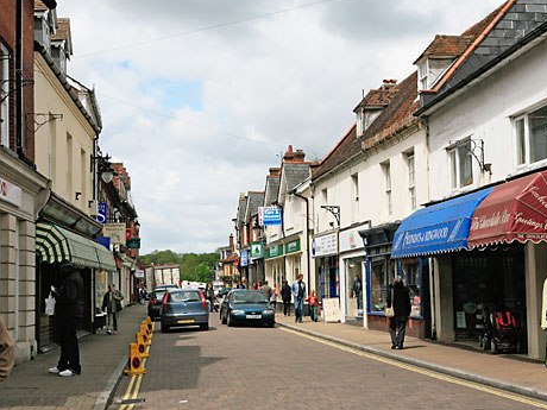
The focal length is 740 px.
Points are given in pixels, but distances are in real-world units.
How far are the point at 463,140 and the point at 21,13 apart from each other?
1076 cm

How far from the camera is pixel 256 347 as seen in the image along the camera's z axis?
1958 centimetres

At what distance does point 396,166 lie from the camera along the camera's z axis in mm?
22859

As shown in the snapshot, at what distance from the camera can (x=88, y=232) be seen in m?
26.5

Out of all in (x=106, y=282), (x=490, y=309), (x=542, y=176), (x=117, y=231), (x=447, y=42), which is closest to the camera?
(x=542, y=176)

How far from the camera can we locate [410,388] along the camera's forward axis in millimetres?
11589

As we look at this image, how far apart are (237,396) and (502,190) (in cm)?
709

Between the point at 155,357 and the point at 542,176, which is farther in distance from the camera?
the point at 155,357

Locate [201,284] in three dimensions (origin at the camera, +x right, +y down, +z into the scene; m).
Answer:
(-5.86, 6.49, 60.15)

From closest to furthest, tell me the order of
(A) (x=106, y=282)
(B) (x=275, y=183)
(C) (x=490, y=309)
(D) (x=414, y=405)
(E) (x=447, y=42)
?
(D) (x=414, y=405) → (C) (x=490, y=309) → (E) (x=447, y=42) → (A) (x=106, y=282) → (B) (x=275, y=183)

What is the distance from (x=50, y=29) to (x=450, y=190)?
12.6 metres

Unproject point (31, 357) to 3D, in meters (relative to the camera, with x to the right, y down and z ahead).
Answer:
(-5.35, 3.37, 16.39)

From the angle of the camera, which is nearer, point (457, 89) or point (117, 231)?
point (457, 89)

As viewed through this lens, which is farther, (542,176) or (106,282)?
(106,282)

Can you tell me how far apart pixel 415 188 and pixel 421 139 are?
147 centimetres

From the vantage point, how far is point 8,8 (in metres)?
15.7

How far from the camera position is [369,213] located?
25547 millimetres

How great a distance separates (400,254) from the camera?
19.2m

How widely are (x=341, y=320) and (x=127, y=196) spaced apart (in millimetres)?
41022

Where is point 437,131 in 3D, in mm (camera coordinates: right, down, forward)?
(4416, -1990, 19870)

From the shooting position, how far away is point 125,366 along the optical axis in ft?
50.7

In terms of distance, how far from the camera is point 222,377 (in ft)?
43.8

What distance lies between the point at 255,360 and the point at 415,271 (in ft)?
23.5
